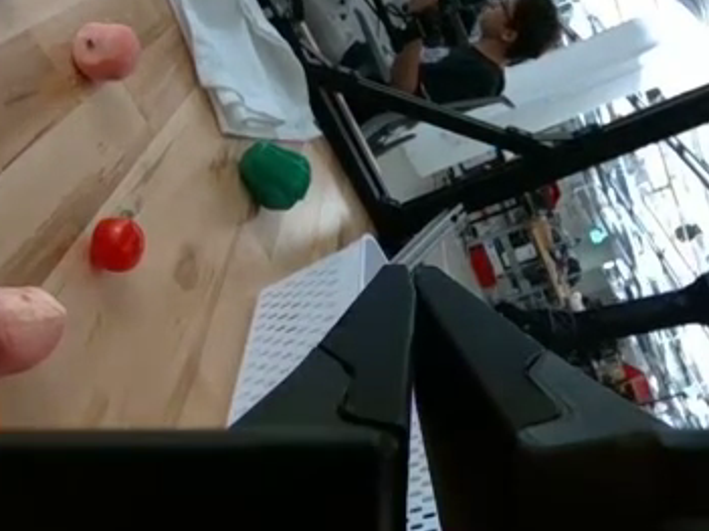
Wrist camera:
width of the glossy round red toy fruit @ x=118, y=243? I need it in cm.
Answer: 2.3 cm
For this image, determine the depth of the glossy round red toy fruit @ x=118, y=243.
A: 21.2 cm
B: 30.3 cm
C: 14.8 cm
Answer: B
